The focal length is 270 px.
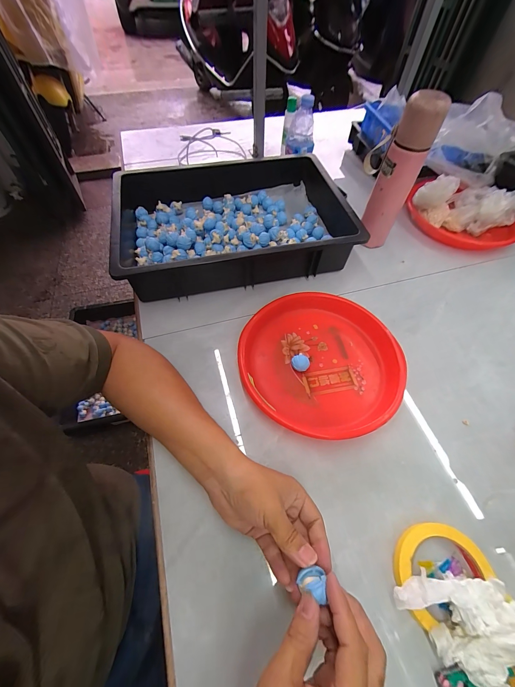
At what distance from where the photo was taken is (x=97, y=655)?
12.55 inches

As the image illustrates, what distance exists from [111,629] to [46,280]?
164.1 centimetres

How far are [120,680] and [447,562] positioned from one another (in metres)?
0.443

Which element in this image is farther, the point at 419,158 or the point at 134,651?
the point at 419,158

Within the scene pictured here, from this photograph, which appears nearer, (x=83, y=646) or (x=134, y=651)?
(x=83, y=646)

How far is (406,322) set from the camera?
19.87 inches

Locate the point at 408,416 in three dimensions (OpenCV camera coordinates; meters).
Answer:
(0.223, 0.109, 0.403)

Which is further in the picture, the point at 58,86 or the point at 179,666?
the point at 58,86

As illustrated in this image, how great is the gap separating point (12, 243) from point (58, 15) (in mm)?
1397

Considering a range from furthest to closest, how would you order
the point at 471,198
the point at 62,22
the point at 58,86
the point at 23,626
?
the point at 58,86
the point at 62,22
the point at 471,198
the point at 23,626

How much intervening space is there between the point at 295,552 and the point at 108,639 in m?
0.277

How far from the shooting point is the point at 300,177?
25.57 inches

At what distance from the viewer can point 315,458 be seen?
38.1cm

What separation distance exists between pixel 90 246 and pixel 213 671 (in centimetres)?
187.3

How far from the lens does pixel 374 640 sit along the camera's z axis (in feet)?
0.737

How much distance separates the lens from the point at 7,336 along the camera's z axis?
257mm

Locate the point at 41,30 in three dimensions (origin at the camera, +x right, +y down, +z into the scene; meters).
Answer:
(-1.346, -1.946, 1.689)

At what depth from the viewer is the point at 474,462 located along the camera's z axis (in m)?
0.380

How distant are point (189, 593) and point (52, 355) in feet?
0.996

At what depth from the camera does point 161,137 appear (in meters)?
0.832

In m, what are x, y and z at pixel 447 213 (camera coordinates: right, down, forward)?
(0.427, -0.292, 0.611)

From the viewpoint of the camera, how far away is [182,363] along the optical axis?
45.3 cm

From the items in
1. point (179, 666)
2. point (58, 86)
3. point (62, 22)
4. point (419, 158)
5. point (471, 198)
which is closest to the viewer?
point (179, 666)
